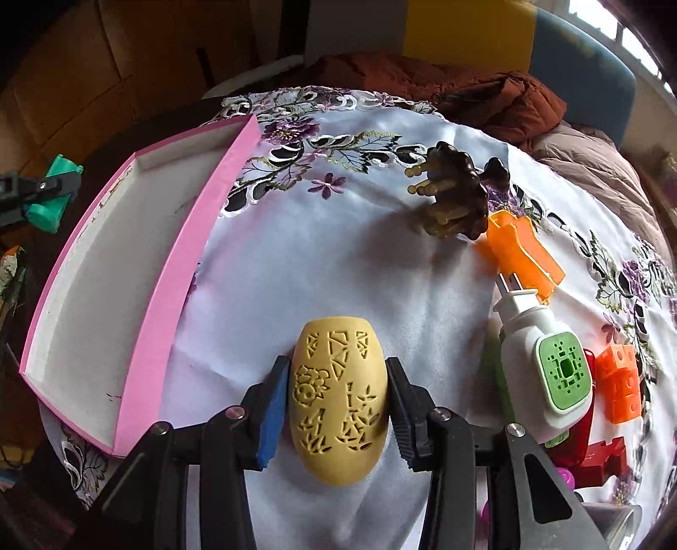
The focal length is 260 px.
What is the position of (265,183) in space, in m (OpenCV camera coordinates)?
(-0.061, -0.098, 0.205)

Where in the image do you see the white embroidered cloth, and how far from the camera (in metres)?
(339, 237), 0.162 metres

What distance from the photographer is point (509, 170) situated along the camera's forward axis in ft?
0.659

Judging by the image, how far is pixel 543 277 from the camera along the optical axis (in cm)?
12.5

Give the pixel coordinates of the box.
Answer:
(186, 271)

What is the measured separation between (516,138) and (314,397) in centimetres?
54.4

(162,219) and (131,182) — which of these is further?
(131,182)

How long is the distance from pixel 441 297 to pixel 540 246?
3.30 inches

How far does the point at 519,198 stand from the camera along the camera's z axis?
185 millimetres

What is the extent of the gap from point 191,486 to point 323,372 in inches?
4.00

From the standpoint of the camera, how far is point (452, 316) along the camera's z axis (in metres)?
0.136

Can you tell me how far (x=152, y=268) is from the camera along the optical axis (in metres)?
0.155

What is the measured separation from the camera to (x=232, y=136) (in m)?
0.226

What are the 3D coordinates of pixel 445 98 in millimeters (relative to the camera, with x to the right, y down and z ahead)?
(220, -399, 379)

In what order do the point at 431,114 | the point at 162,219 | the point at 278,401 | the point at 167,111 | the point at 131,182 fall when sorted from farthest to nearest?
1. the point at 167,111
2. the point at 431,114
3. the point at 131,182
4. the point at 162,219
5. the point at 278,401

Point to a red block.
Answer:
(601, 461)

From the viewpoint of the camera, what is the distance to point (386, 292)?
144mm

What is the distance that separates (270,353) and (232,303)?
0.039 meters

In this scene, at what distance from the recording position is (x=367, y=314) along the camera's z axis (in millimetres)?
137

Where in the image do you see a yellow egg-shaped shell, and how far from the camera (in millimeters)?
(339, 398), 93 millimeters

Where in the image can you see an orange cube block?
(620, 389)

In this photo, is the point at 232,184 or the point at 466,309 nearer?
the point at 466,309
